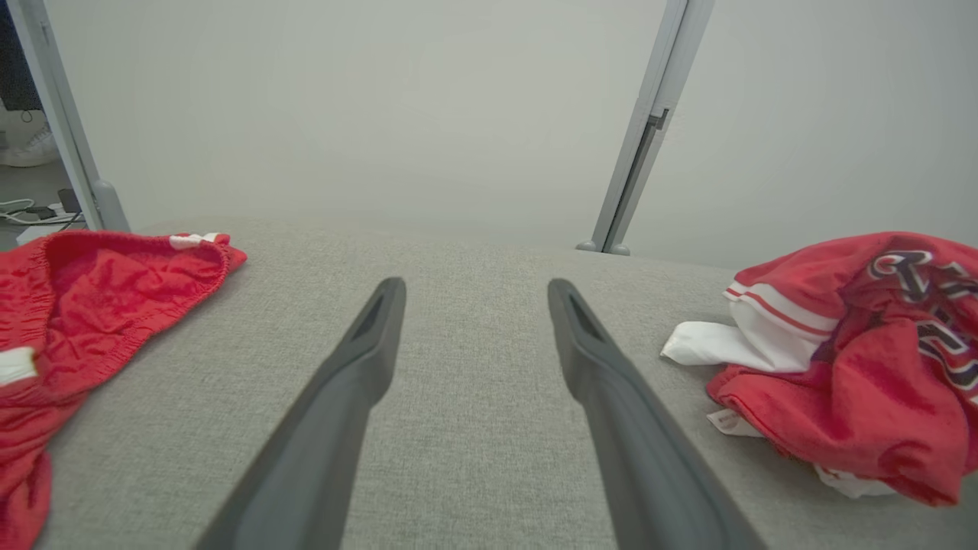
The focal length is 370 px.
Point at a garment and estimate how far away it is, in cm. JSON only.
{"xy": [855, 360], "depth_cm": 18.9}
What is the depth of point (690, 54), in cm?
57.0
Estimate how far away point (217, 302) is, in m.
0.278
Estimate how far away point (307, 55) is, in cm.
57.9
